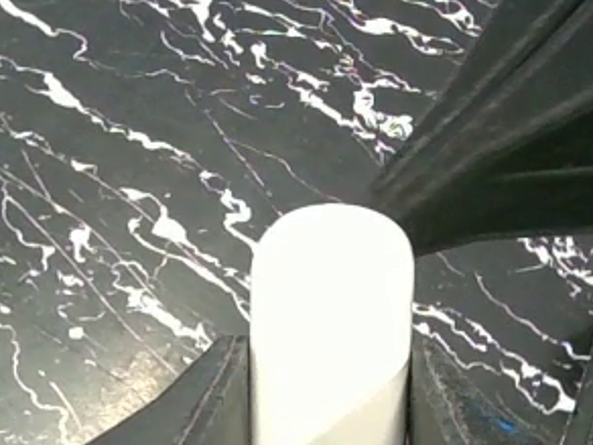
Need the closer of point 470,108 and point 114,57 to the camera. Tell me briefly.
Point 470,108 is the nearer one.
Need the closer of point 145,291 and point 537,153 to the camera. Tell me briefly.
Point 537,153 is the nearer one.
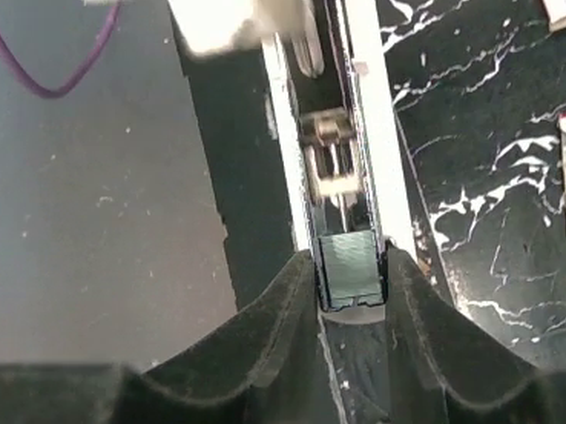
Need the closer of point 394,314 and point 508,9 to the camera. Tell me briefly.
Point 394,314 is the nearer one.
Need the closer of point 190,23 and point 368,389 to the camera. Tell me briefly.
Point 190,23 is the nearer one.
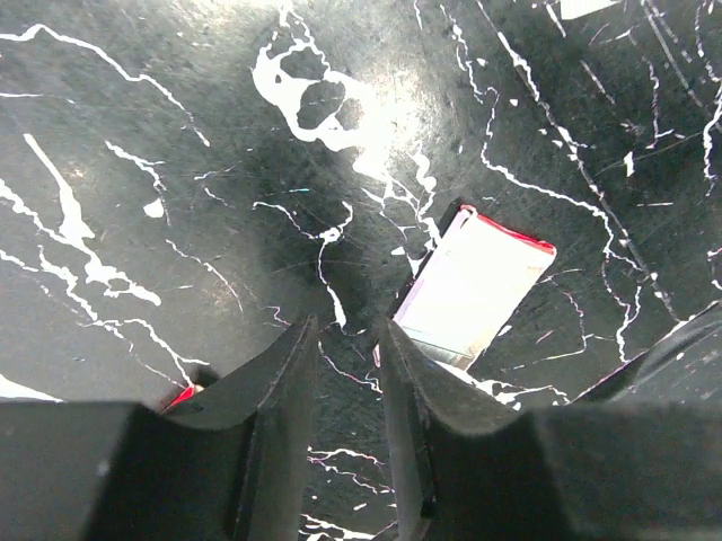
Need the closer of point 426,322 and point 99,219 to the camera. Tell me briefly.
Point 99,219 is the nearer one.
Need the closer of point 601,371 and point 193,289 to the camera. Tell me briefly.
Point 193,289 is the nearer one.
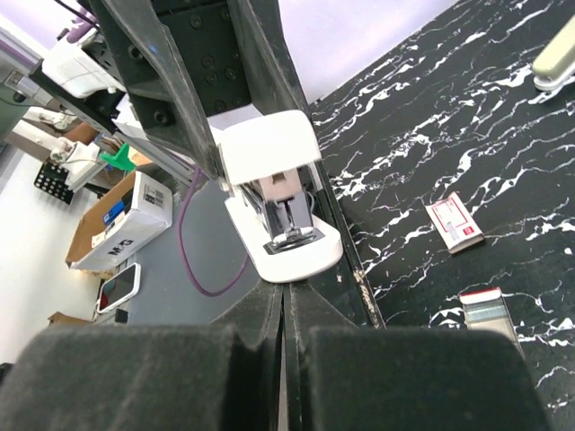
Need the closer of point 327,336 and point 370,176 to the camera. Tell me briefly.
Point 327,336 is the nearer one.
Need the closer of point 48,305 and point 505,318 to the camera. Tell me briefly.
Point 505,318 is the nearer one.
